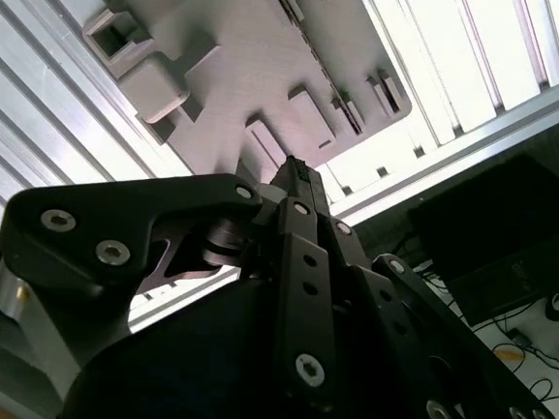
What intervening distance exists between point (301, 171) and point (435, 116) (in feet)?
0.846

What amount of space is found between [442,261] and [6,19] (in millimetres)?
1149

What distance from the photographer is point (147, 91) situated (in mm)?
203

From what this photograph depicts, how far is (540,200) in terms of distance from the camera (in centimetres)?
106.4

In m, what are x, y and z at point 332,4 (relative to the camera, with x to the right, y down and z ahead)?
(0.042, -0.163, 0.303)

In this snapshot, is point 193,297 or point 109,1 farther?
point 193,297

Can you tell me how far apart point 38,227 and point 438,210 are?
53.13 inches

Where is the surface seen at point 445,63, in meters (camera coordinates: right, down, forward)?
(0.144, -0.127, 0.334)

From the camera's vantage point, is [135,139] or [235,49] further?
[135,139]

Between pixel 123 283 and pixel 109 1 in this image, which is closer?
pixel 123 283

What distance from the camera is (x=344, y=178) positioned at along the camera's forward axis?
39.3 cm

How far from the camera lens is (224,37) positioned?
0.316m

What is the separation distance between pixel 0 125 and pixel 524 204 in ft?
3.964

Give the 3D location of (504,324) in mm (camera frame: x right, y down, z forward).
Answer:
(830, 426, 1424)

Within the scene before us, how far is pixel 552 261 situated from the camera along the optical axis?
3.334 ft

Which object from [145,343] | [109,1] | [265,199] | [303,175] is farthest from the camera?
[109,1]

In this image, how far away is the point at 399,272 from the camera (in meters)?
0.114

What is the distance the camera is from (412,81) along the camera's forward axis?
34.1 centimetres

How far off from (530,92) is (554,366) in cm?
164.7

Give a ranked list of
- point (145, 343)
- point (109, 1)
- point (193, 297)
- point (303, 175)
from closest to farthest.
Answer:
point (145, 343)
point (303, 175)
point (109, 1)
point (193, 297)

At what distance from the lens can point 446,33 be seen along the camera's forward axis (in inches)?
12.64

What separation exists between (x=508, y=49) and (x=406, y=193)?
0.153 meters

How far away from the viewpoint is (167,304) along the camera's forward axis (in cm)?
48.6
